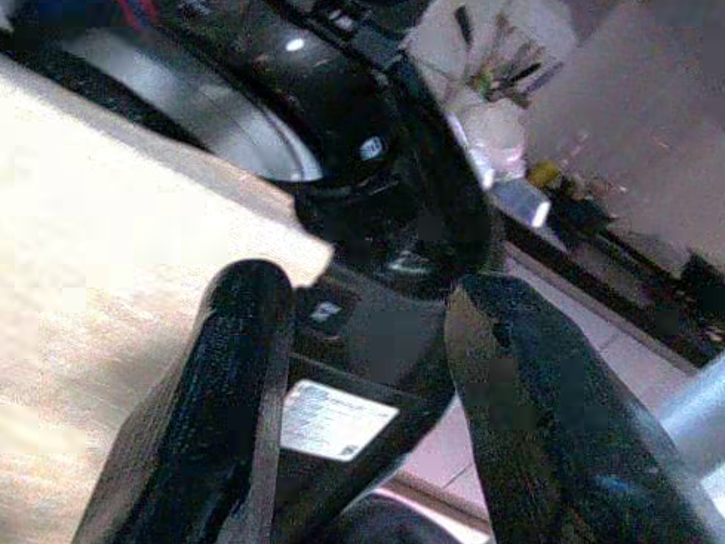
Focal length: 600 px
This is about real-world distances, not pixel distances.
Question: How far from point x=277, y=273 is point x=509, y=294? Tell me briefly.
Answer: It's about 0.036 m.

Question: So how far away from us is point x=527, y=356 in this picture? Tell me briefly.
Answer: Depth: 0.074 m.

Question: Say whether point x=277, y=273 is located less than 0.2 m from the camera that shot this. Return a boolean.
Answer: true

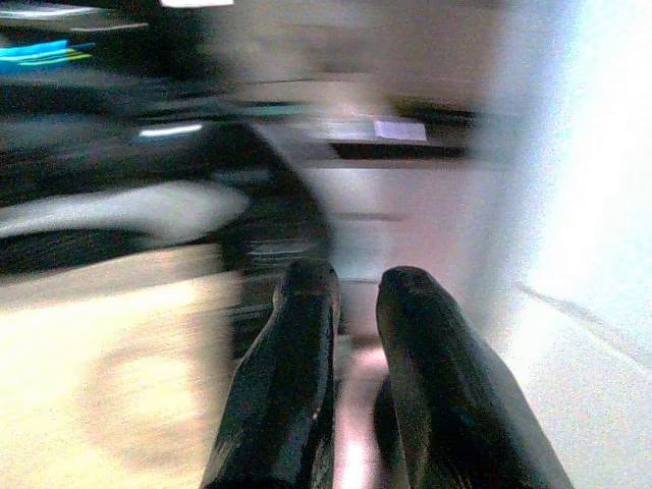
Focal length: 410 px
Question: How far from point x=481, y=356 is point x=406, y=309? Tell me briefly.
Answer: It's about 0.017 m.

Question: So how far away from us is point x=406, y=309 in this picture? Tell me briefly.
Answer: Depth: 0.079 m.

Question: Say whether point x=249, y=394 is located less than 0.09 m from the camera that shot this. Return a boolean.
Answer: true

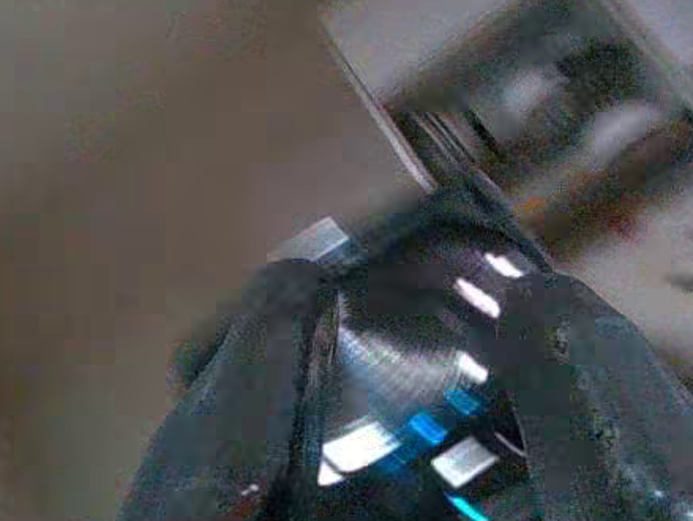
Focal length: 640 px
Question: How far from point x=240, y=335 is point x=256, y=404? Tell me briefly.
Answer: It's about 0.012 m.

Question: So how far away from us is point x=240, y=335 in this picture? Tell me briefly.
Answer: Depth: 0.076 m.

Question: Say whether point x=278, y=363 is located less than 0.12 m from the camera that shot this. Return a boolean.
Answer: true

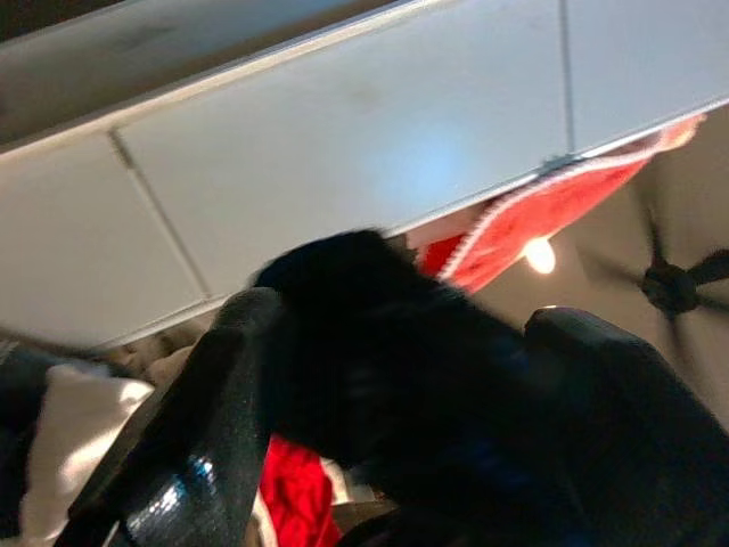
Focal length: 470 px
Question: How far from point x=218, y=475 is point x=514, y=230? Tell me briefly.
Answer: It's about 0.327 m.

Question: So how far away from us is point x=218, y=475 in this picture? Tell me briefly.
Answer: Depth: 0.063 m.

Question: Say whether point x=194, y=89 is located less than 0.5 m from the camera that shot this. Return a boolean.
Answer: true

